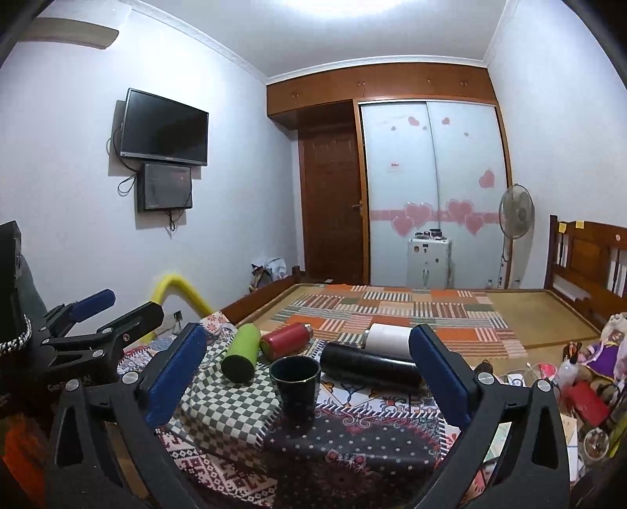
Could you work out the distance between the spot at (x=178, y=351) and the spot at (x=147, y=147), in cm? Around 146.0 cm
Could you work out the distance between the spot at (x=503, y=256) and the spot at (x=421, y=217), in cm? Around 87.9 cm
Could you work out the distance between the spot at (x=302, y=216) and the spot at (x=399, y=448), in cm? Around 305.9 cm
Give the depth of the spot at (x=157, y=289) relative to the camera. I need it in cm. Around 126.7 cm
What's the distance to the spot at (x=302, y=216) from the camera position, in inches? Around 124.8 in
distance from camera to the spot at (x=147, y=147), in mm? Around 1056 mm
